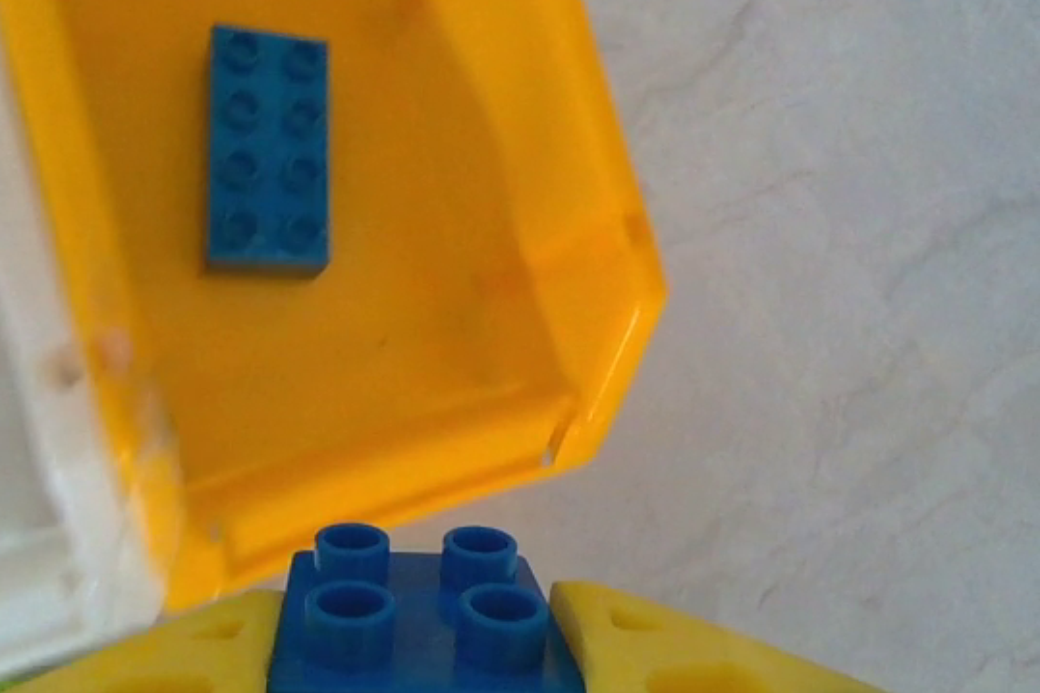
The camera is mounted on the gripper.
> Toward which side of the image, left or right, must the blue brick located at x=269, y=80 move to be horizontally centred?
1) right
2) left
1
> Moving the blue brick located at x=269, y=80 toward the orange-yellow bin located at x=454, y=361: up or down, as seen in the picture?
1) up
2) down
2
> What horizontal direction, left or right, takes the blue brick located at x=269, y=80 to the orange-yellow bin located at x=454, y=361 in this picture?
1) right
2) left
1
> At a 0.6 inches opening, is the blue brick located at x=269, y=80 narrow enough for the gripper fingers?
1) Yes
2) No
2
